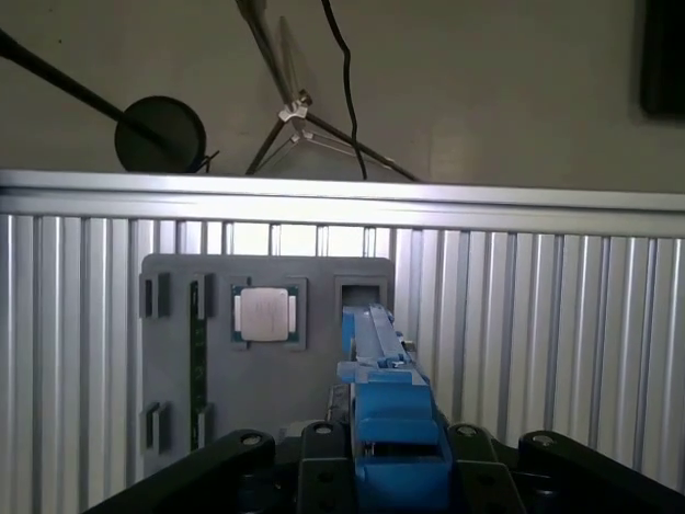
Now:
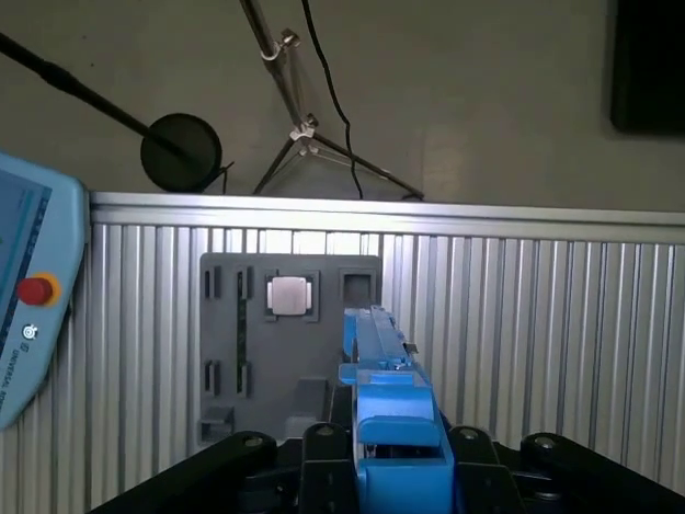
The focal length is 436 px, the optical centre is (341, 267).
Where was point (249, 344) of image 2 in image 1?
[210, 381]
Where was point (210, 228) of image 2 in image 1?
[157, 220]
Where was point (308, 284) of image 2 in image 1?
[291, 298]
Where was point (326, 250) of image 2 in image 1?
[316, 251]
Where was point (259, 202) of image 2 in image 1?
[223, 184]
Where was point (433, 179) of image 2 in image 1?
[441, 169]
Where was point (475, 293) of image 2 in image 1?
[520, 309]
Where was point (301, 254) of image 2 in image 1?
[283, 256]
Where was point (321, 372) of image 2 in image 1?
[310, 418]
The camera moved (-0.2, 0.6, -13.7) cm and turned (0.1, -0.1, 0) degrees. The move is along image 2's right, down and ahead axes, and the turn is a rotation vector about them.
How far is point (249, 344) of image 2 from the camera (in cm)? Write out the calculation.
In image 1: (210, 381)
Lens distortion: small
Corrected for the turn = (210, 381) rotated by (-0.1, 0.1, 0) degrees = (211, 382)
Parallax in x = 211 − 249 = -38 px
Pixels from centre = 211 − 341 = -130 px
Depth = (focal length × move right − pixels from centre × move ahead) ÷ parallax = (436 × (-0.2) − (-130) × (-13.7)) ÷ (-38) = (-87.2 − 1781) ÷ (-38) = -1868.2 ÷ (-38) = 49.2 cm
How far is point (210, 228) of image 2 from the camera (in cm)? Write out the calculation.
In image 1: (157, 220)
Lens distortion: small
Corrected for the turn = (157, 220) rotated by (-0.1, 0.1, 0) degrees = (158, 221)
Parallax in x = 158 − 210 = -52 px
Pixels from centre = 158 − 341 = -183 px
Depth = (focal length × move right − pixels from centre × move ahead) ÷ parallax = (436 × (-0.2) − (-183) × (-13.7)) ÷ (-52) = (-87.2 − 2507.1) ÷ (-52) = -2594.3 ÷ (-52) = 49.9 cm
